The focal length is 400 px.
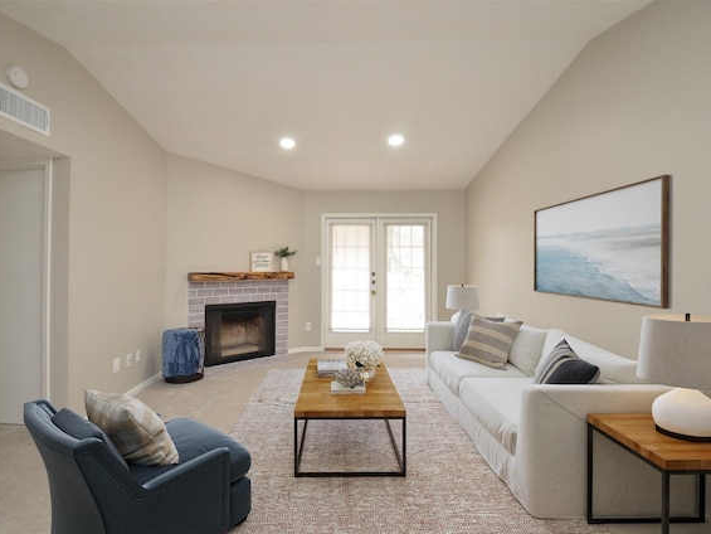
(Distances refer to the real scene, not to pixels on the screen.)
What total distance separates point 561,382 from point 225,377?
11.5ft

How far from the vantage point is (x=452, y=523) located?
1999 millimetres

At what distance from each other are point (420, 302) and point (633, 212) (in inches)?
141

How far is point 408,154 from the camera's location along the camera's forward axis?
4911 millimetres

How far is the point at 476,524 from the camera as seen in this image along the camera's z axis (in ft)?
6.56

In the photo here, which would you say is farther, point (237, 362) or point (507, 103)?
point (237, 362)

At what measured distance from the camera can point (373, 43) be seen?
3.06 m

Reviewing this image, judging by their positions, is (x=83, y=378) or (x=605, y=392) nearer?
(x=605, y=392)

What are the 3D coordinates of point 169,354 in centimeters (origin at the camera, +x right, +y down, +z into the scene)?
(-201, 94, 422)

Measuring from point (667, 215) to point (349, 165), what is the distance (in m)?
3.49

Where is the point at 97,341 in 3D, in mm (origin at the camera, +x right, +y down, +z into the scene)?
(-2223, 644, 3349)

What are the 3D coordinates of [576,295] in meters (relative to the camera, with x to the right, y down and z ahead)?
(1.77, 0.23, 3.28)

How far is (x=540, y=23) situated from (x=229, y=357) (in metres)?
4.70

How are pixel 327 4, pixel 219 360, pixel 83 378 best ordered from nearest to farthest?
1. pixel 327 4
2. pixel 83 378
3. pixel 219 360

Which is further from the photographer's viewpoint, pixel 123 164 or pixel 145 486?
pixel 123 164

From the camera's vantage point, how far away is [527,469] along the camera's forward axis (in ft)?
6.77

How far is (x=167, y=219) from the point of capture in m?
4.66

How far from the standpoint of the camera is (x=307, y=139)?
4.49 m

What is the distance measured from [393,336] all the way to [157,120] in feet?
13.7

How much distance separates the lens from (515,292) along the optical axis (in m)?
4.40

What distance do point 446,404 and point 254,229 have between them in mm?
3335

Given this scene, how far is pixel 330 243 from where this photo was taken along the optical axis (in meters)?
6.02

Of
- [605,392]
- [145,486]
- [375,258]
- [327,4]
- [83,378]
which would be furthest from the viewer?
[375,258]
